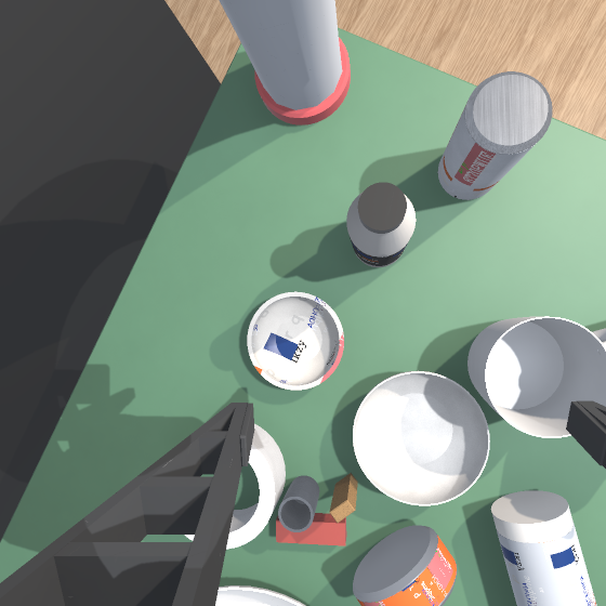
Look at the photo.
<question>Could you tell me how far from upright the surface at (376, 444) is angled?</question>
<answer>57°</answer>
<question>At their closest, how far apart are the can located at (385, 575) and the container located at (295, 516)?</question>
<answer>5.9cm</answer>
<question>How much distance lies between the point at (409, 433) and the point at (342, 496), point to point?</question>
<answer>8.5cm</answer>
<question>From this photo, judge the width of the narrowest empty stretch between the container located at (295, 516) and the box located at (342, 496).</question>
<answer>1.5cm</answer>
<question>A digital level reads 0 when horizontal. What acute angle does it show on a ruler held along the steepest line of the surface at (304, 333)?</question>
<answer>0°</answer>
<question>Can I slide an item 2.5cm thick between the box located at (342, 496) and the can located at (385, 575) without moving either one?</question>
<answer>yes</answer>
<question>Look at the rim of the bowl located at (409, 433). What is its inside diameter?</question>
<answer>11.1cm</answer>
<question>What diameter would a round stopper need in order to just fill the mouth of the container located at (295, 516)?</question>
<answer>2.6cm</answer>
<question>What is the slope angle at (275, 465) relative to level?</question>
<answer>89°</answer>
